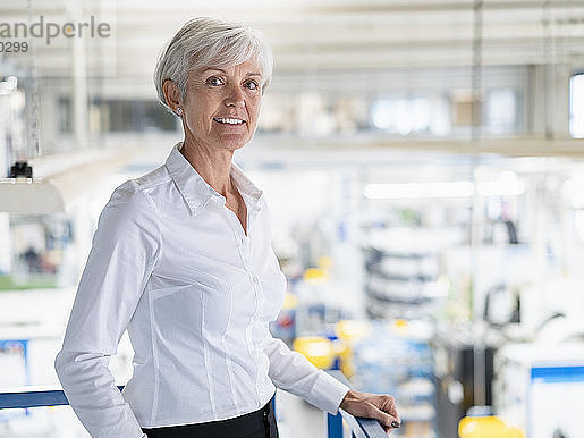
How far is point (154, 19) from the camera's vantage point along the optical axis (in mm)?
6183

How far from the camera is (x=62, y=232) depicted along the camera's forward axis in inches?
412

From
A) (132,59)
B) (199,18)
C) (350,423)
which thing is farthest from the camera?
(132,59)

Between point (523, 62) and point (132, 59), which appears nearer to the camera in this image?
point (132, 59)

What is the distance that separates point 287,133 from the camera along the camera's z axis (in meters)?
11.6

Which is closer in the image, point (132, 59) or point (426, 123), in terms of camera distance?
point (132, 59)

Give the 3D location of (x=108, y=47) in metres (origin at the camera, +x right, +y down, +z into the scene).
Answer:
(-0.84, -0.78, 4.15)

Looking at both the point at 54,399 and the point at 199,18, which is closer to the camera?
the point at 199,18

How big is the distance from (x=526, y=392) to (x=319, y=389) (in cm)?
468

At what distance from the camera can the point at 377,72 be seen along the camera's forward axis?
38.9ft

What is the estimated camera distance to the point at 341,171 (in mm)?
13139

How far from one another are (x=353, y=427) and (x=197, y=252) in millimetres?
534

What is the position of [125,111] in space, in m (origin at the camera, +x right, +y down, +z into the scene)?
(-1.85, -1.19, 10.10)

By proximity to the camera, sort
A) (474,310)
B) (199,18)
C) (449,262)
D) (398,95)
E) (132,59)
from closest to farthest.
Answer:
1. (199,18)
2. (132,59)
3. (474,310)
4. (449,262)
5. (398,95)

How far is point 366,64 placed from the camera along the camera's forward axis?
11.3 m

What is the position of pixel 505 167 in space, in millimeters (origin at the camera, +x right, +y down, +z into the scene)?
(2183, -528, 9352)

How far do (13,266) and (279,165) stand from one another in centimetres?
741

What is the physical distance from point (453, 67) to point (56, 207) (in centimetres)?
1016

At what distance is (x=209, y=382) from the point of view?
1412mm

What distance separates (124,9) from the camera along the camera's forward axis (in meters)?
5.68

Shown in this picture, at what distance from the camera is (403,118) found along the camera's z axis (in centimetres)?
1230

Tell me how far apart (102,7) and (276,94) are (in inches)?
313

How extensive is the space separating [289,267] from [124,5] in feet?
21.7
